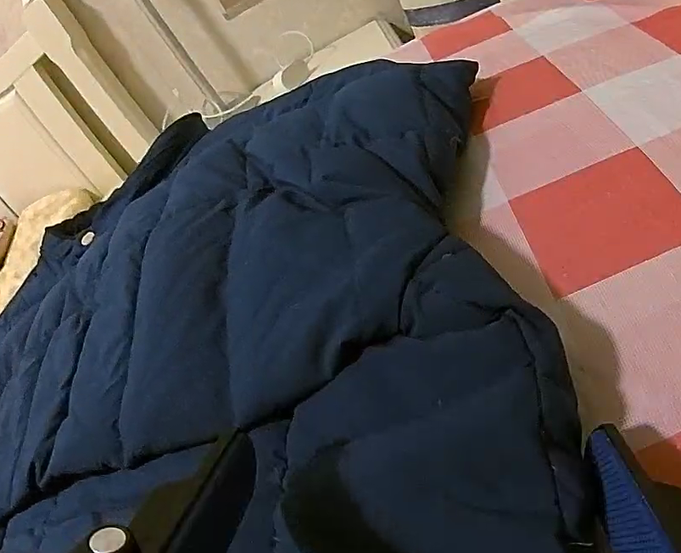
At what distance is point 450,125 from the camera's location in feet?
0.711

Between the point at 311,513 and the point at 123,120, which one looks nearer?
the point at 311,513

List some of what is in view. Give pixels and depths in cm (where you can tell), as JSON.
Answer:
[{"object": "large navy padded jacket", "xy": [281, 286], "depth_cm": 17.6}, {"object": "patterned pillow", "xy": [19, 252], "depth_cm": 93.2}, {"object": "white nightstand", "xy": [332, 61]}]

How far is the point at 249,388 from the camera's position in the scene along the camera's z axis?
157mm

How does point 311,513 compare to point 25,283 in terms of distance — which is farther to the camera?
point 25,283

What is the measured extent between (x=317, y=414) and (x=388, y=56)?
11.41 inches

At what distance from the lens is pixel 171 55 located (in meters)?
0.976

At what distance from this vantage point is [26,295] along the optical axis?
398 millimetres

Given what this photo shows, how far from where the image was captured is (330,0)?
94.0 centimetres

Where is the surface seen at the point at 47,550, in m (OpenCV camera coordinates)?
(-0.121, 0.104, 0.163)

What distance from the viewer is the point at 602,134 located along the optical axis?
0.610ft

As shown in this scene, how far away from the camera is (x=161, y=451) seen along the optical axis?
164 millimetres

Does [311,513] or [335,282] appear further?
[335,282]

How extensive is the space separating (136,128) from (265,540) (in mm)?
1046

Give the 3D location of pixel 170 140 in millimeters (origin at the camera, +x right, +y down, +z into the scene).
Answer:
(-130, -102, 374)

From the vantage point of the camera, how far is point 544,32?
10.71 inches

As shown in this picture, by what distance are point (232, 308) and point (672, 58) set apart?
0.225m

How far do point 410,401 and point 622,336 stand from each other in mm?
61
